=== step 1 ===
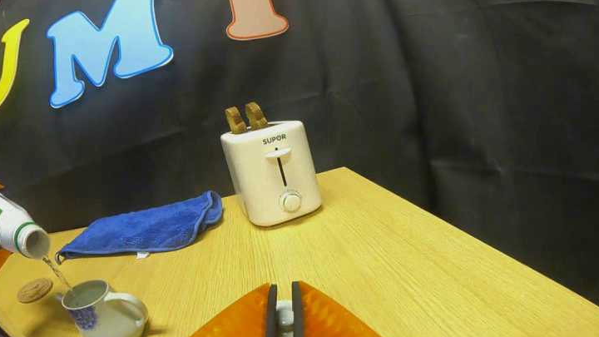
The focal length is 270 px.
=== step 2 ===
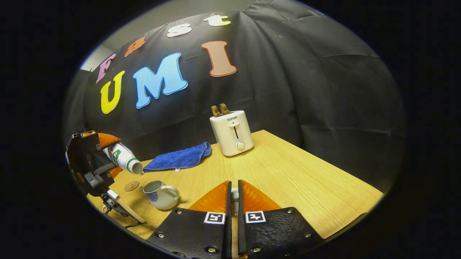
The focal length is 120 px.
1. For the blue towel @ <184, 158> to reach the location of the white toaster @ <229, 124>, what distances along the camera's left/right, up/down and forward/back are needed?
right by 186 millimeters; up by 154 millimeters; back by 45 millimeters
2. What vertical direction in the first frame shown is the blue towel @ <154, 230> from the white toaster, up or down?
down
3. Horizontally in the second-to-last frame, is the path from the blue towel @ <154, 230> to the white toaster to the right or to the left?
right
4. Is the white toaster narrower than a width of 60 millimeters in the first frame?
no
